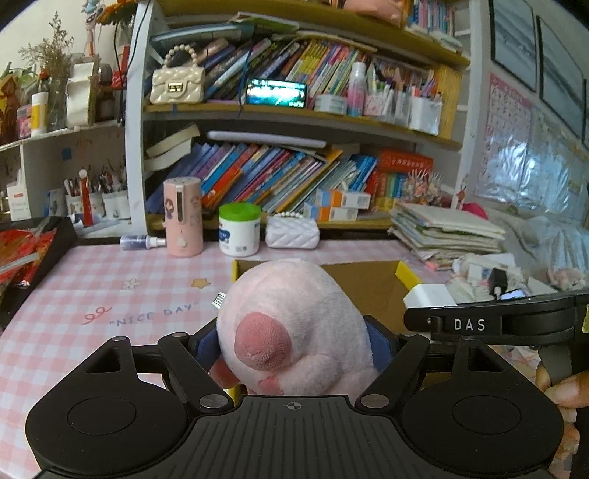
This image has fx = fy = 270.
Would you say the spot at pixel x=211, y=232 lies more than 0.4m from where the camera is? Write 1 for yes and 0 for no.
Answer:
1
Check if the spot at pixel x=475, y=346 is closer to camera than the spot at pixel x=337, y=58. Write 1 for yes and 0 for no.
Answer:
1
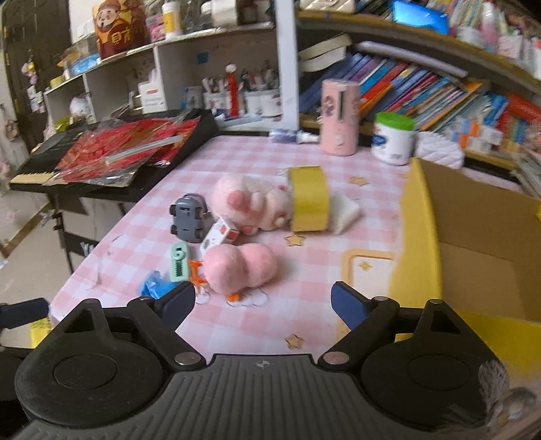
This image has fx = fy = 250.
Would you say the spot at pixel x=217, y=236 lies more than 0.2m from where the camera is? Write 1 for yes and 0 for no.
Answer:
1
Check if the spot at pixel x=343, y=148 is closer to camera than the spot at pixel x=118, y=246. Write 1 for yes and 0 for no.
Answer:
0
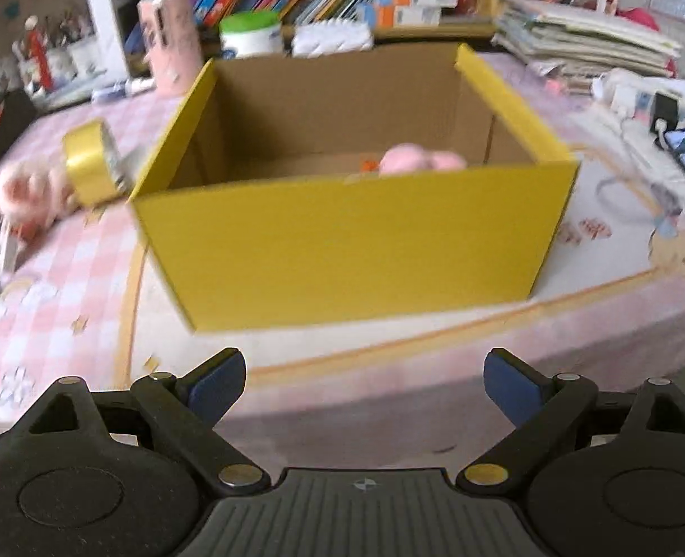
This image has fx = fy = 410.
Would you say the spot at pixel x=203, y=250 lies more than 0.3m from where the camera is? Write 1 for yes and 0 for no.
Answer:
0
Check if the spot at pixel x=158, y=328 is closer to camera than the spot at pixel x=352, y=25. Write 1 for yes and 0 for no.
Answer:
1
